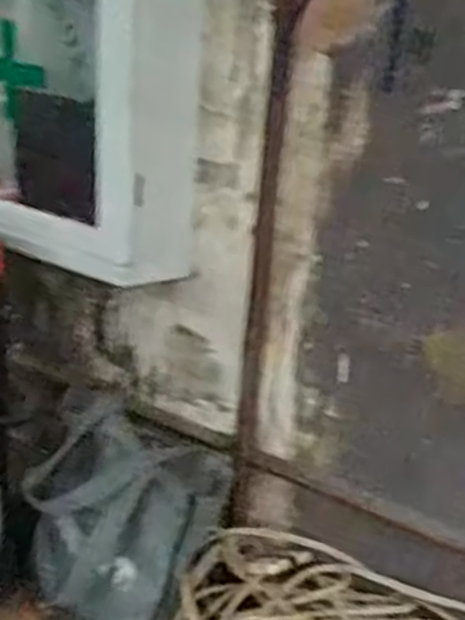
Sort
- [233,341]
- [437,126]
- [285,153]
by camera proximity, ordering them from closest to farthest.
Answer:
1. [437,126]
2. [285,153]
3. [233,341]

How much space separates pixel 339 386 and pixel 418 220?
0.194 meters

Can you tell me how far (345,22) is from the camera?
0.789 m

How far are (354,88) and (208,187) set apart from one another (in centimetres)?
18.6

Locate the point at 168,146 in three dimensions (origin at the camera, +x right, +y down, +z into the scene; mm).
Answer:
(-62, -157, 868)

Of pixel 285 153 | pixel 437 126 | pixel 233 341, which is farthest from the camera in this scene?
pixel 233 341

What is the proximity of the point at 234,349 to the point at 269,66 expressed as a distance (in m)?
0.298

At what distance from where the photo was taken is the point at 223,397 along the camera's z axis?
98.4 cm

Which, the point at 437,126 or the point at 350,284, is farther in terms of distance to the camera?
the point at 350,284

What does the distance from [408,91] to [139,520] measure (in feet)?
1.596

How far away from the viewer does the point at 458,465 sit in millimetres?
849

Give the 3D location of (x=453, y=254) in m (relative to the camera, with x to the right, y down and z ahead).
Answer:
(0.202, -0.050, 0.803)

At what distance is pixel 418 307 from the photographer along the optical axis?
0.834 metres

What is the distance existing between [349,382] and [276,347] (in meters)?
0.090

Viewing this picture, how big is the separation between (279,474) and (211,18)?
478mm

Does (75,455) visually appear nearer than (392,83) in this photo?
No

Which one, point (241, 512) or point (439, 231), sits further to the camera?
point (241, 512)

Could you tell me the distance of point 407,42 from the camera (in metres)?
0.759

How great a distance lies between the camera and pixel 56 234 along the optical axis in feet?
2.886

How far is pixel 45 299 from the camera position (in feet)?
3.551

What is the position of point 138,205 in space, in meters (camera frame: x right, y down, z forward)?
(-0.091, -0.099, 0.854)

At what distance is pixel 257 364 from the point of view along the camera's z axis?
0.950 m

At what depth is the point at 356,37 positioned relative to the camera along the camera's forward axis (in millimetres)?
793
